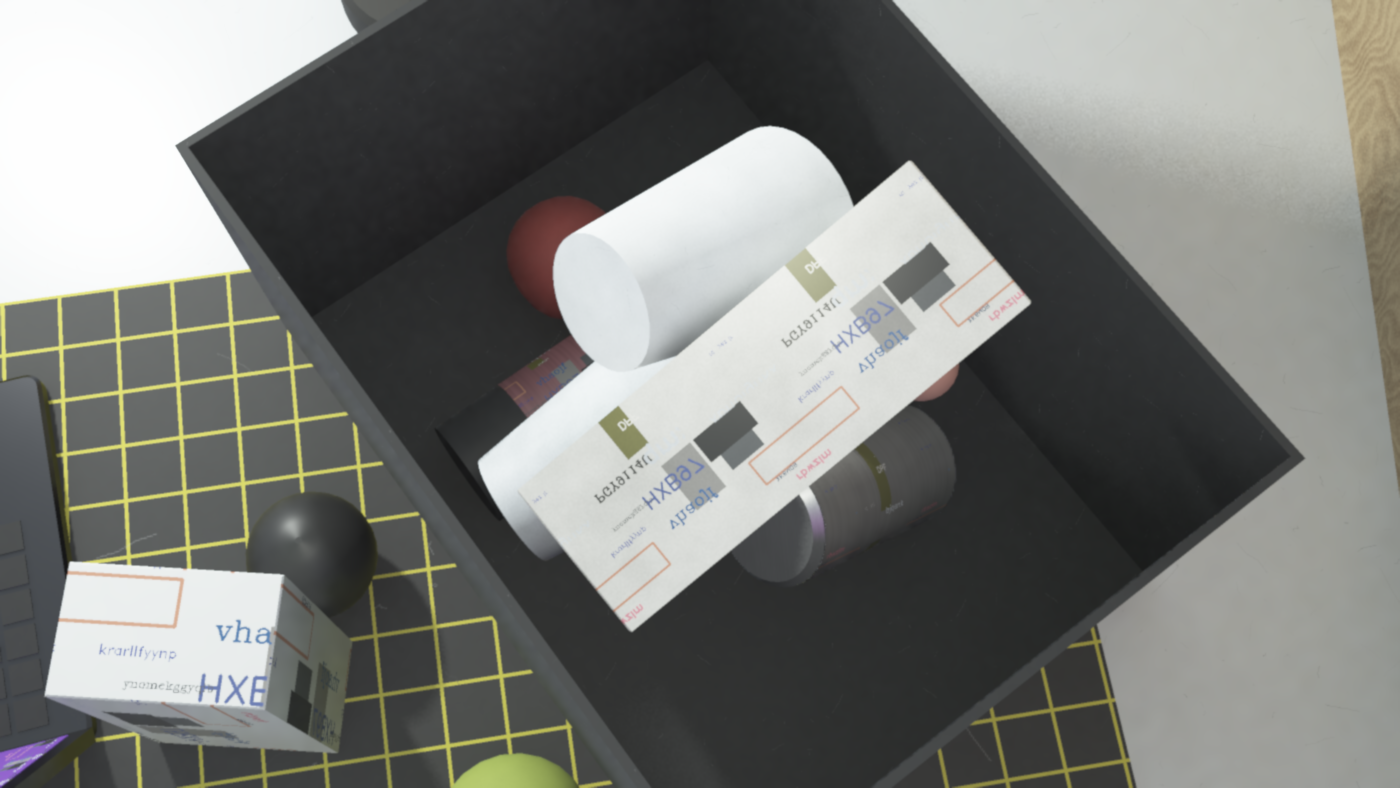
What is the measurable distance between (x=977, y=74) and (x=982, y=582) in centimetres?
31.4

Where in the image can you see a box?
[200,657]

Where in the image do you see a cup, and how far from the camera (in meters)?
(694,247), 0.654 meters

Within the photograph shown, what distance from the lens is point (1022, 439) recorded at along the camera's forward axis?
2.931ft

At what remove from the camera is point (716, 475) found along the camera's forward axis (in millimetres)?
637

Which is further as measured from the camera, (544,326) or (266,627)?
(544,326)

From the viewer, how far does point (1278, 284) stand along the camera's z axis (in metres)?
0.931

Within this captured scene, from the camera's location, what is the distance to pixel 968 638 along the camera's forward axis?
2.810ft

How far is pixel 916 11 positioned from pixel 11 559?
60.7 cm

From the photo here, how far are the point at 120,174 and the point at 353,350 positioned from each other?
7.12 inches

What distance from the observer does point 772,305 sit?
63.4 cm

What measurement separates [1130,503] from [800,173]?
0.275 metres

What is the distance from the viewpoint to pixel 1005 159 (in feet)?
2.368

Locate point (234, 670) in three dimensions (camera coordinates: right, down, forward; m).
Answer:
(-0.198, 0.118, 0.683)

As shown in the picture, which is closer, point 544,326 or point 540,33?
point 540,33

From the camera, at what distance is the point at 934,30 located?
981mm

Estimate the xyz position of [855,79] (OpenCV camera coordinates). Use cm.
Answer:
(7.8, -15.8, 80.6)

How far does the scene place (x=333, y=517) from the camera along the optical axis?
812mm

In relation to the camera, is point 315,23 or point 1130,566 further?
point 315,23
